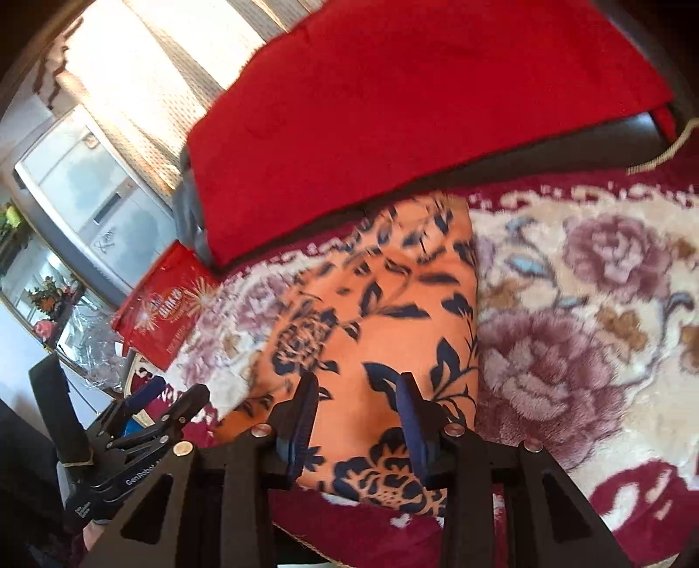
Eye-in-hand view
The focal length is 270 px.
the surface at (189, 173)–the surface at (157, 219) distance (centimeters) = 50.9
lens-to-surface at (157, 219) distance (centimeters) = 102.6
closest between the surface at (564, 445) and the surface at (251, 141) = surface at (564, 445)
